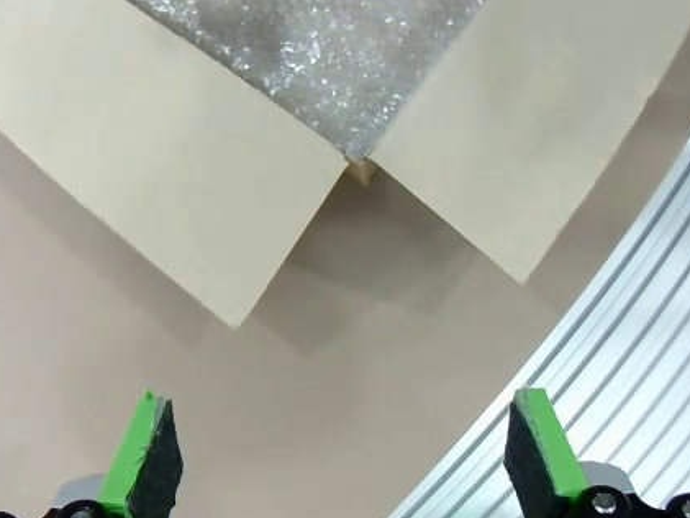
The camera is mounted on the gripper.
> Please tell me the depth of the spot at (553, 204) as seen from the camera. In millimetres, please. Leave out the unit.
325
> Please tell me the depth of the spot at (89, 333) as seen from the camera. In millimetres, please. Leave out the unit.
422
> Please tell me the depth of the box seen at (125, 154) as seen from the camera. In millimetres, please. Leave out the unit.
337
> Please tell me the depth of the spot at (415, 66) as seen from the camera. In millimetres, please. Leave out the unit.
386
> Please tell me the depth of the spot at (448, 468) as seen from the camera. In millimetres, please. Leave out the unit.
547
> Please tell me the depth of the spot at (31, 25) as seen from the camera. In millimetres, please. Leave out the unit.
331
